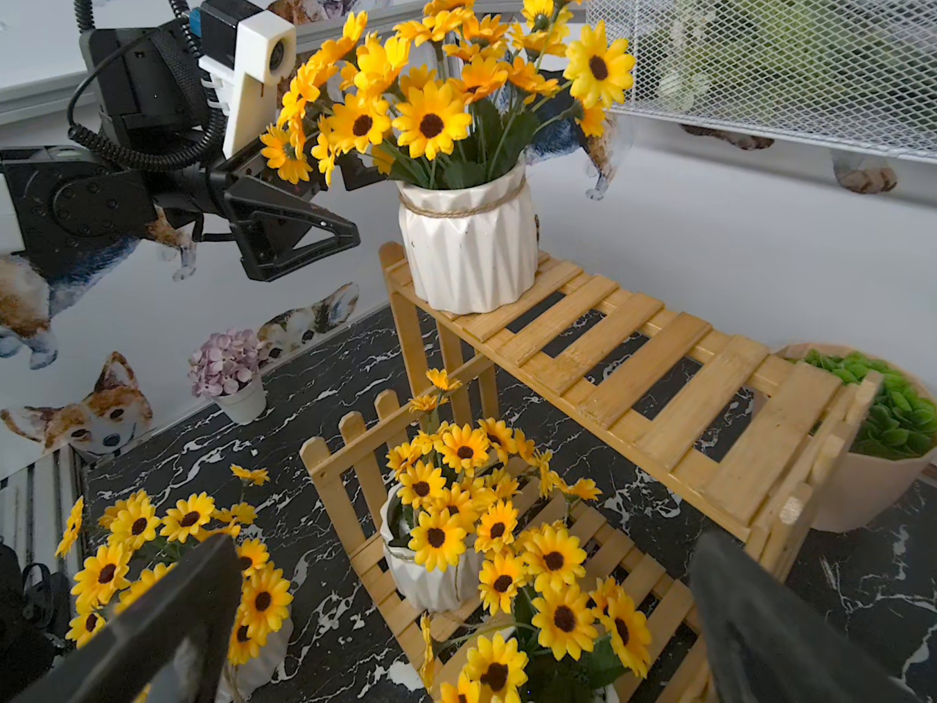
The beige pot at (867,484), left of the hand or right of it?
I'm going with right.

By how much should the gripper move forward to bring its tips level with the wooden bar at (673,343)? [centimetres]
It's 16.0 centimetres.

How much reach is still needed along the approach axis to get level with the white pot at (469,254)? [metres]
Roughly 0.205 metres ahead of the tips.

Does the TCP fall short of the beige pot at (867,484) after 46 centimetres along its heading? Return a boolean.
false

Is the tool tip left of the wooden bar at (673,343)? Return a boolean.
true

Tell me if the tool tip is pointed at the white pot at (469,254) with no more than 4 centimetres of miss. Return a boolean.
true

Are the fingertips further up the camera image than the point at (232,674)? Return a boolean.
True.

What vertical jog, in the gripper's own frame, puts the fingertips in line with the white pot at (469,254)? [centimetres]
It's 2.1 centimetres down.

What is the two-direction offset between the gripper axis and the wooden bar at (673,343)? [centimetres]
Move 11.4 centimetres right and 5.3 centimetres down.

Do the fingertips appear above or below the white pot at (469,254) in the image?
In the image, the fingertips are below the white pot at (469,254).

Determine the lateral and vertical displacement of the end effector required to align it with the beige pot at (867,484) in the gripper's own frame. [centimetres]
It's 32.7 centimetres right and 21.4 centimetres down.

